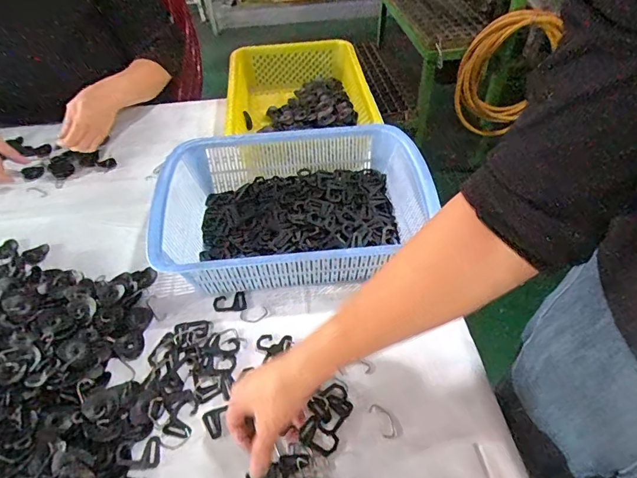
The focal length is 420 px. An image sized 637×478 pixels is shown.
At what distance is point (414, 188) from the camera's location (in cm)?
58.3

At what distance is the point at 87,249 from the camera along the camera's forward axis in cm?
62.0

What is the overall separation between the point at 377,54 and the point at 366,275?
4.570ft

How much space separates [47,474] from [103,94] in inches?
23.66

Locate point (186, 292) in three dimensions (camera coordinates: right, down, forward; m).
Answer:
(-0.178, 0.072, 0.562)

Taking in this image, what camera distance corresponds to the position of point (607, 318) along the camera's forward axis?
0.336m

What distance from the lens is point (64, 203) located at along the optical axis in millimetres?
699

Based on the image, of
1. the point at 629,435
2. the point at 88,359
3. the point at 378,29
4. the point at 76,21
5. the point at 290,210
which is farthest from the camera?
the point at 378,29

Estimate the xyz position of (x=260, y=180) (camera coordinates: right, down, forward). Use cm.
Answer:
(-9.4, -9.5, 67.8)

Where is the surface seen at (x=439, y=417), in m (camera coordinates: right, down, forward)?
(0.129, 0.191, 0.446)

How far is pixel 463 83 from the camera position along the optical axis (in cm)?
132.9

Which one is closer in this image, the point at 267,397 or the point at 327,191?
the point at 267,397

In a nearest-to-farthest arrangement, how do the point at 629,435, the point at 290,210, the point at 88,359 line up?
the point at 629,435 → the point at 88,359 → the point at 290,210

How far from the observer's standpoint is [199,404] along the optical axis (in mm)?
461

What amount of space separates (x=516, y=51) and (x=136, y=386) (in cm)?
135.5

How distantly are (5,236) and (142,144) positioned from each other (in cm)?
27.7

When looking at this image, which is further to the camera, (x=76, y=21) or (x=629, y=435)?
(x=76, y=21)

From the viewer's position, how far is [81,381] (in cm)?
45.8

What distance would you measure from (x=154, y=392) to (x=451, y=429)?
32.8 cm

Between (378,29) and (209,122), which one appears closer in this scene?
(209,122)

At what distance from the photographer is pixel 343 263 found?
515 mm

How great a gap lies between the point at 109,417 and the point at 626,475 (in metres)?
0.495

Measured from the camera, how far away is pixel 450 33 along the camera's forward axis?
1.341m
